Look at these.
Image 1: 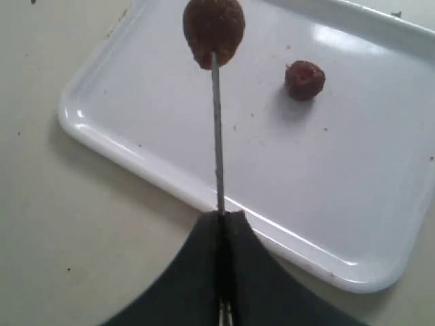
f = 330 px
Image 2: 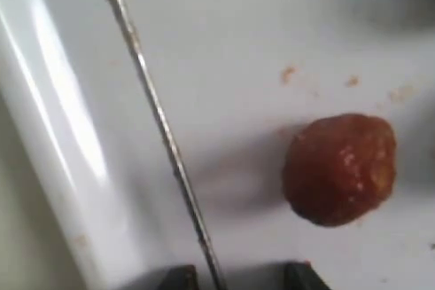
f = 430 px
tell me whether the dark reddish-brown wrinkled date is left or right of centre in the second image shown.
right
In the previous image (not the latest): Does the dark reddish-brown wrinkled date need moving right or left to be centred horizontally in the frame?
left
